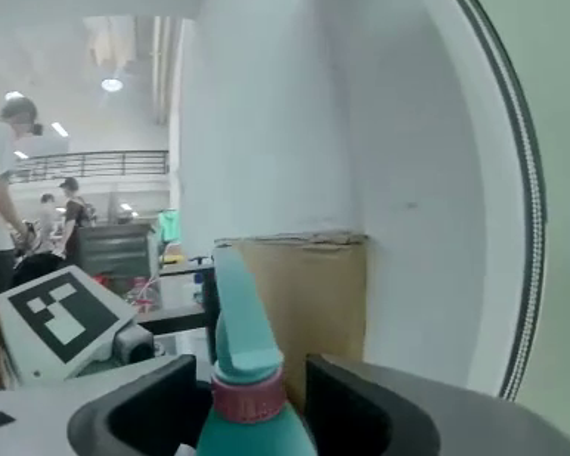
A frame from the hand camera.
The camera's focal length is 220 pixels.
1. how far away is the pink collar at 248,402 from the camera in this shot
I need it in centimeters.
About 6.3cm.
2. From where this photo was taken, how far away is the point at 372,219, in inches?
About 7.1in.
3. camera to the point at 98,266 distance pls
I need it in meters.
About 1.146m.
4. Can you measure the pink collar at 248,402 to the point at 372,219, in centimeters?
About 15.9cm.
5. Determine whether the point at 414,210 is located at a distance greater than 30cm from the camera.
Nope.
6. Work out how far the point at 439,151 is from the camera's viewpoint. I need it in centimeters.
About 13.2cm.
